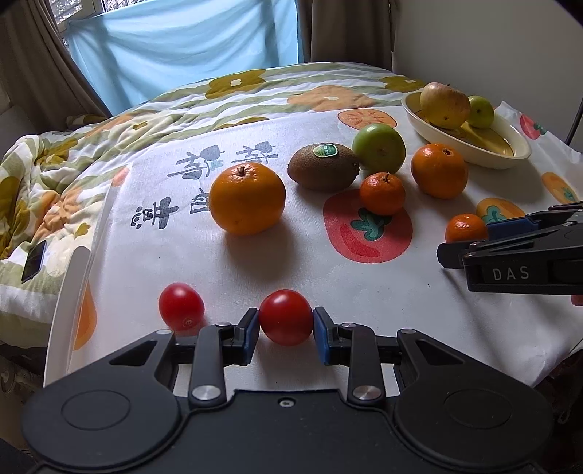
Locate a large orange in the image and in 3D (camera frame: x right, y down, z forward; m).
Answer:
(247, 196), at (-0.028, -0.041, 0.191)

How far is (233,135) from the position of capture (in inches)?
13.36

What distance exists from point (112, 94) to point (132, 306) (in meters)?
1.654

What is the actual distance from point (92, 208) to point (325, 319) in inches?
29.14

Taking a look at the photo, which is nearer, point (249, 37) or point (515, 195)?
point (515, 195)

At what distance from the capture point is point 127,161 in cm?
73.8

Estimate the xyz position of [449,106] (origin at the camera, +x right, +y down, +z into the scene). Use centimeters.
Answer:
(21.2, -19.1, 26.9)

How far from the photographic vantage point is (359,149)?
23.4 cm

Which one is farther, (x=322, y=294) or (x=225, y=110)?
(x=225, y=110)

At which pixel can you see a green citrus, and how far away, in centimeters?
(379, 147), 22.6 centimeters

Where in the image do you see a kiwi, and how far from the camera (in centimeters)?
(323, 166), 22.4 centimeters

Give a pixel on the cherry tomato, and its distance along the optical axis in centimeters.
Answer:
(286, 317), 14.1 centimeters

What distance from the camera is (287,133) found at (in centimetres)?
32.7

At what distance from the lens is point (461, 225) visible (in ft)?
0.580

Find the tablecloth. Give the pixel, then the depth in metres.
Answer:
(328, 277), 0.192 metres

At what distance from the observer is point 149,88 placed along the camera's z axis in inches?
48.06

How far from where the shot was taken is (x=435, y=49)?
860 millimetres

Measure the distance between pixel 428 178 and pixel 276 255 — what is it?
0.152m

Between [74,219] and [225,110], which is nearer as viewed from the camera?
[74,219]

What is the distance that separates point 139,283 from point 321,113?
0.329m

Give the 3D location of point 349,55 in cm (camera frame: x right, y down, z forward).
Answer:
(36.2, -113.4, 123.1)

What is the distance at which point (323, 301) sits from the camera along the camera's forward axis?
0.593 feet
